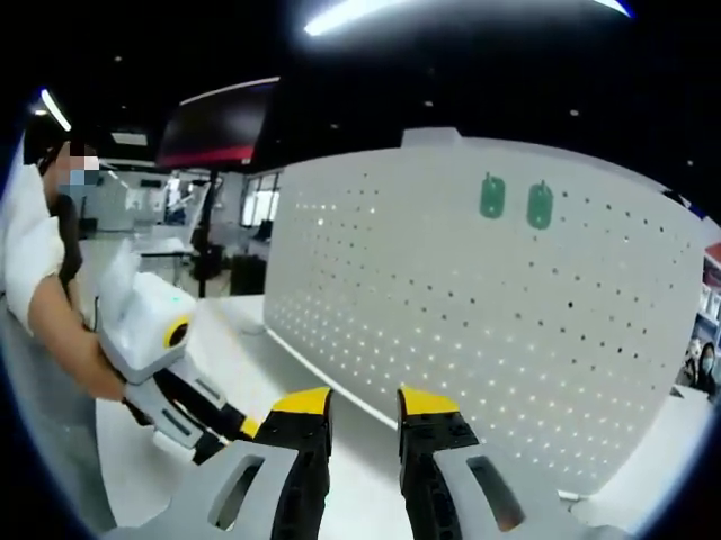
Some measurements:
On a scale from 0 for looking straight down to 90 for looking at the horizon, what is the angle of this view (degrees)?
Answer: 83
